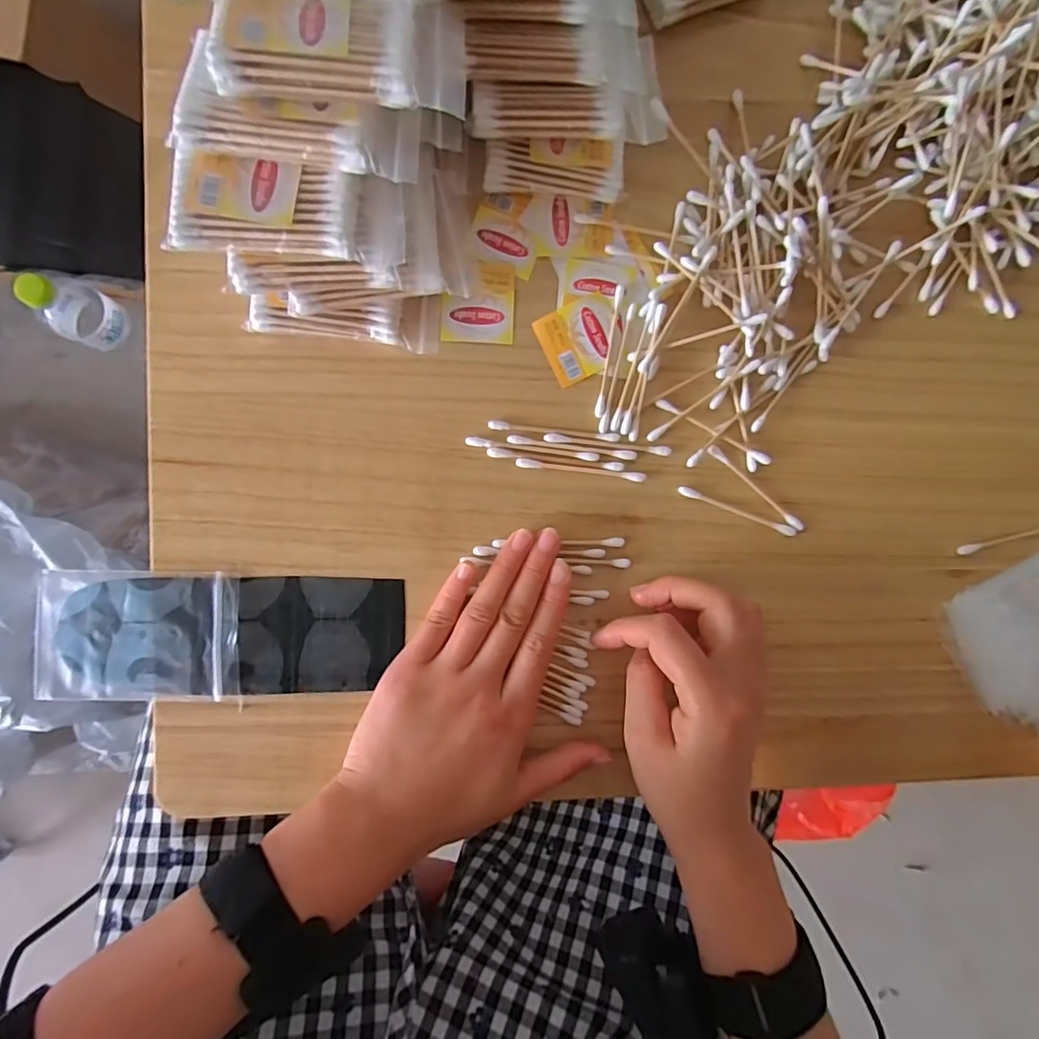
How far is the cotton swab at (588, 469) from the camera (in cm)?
29.4
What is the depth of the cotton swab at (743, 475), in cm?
30.4
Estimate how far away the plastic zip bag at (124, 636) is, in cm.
27.9
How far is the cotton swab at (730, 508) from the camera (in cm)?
30.3
